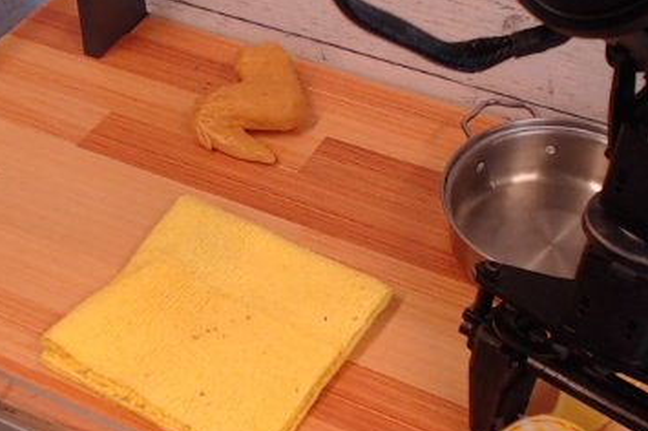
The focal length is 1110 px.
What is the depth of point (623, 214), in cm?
33.1
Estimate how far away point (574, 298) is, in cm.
35.5
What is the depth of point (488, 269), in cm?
38.6
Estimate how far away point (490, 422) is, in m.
0.40
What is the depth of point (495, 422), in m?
0.40
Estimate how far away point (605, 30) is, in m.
0.24
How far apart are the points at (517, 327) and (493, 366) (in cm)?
1.6
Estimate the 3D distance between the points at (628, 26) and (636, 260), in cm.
10.0
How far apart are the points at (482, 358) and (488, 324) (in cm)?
1.3
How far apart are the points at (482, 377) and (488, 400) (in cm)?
1.0
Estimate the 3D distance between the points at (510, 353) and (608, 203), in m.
0.07
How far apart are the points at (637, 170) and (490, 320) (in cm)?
8.7
